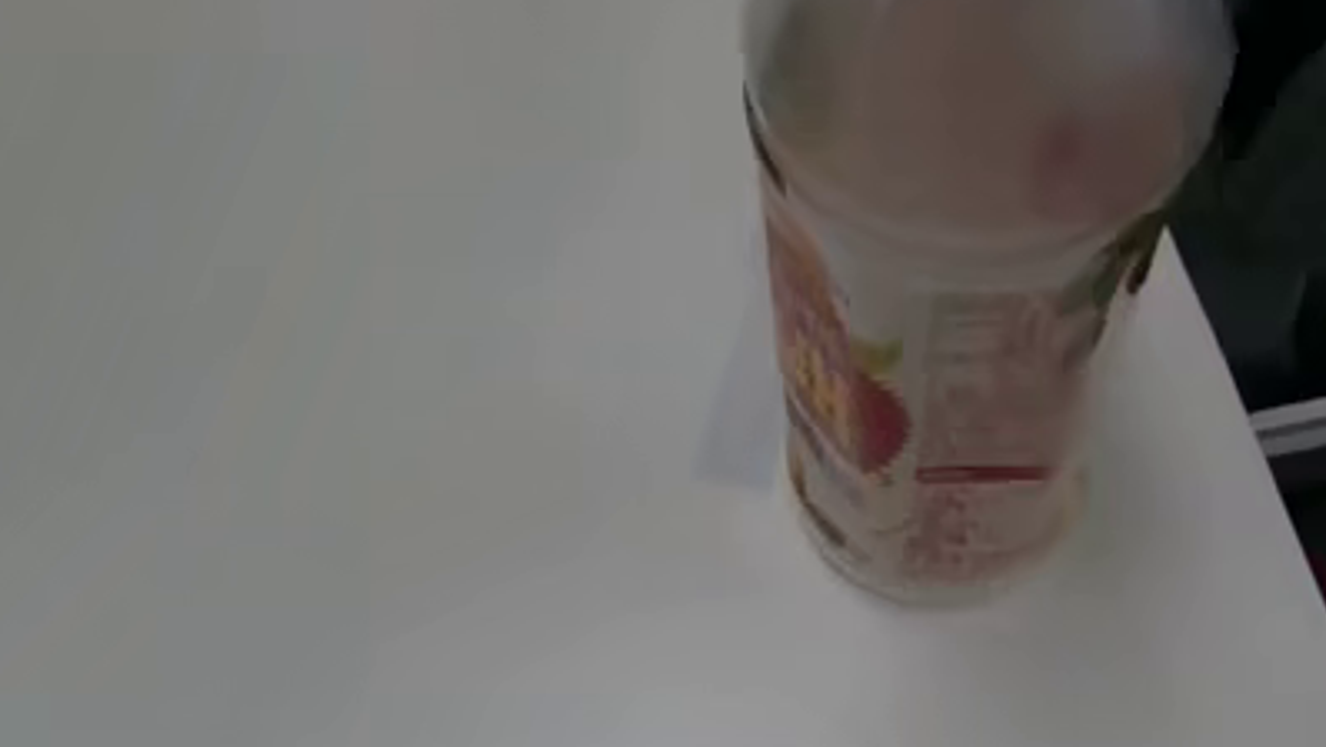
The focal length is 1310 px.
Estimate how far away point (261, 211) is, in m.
0.37
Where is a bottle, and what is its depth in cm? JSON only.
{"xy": [991, 68], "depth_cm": 16.1}
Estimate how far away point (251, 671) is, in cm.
31.3
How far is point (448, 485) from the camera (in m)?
0.33
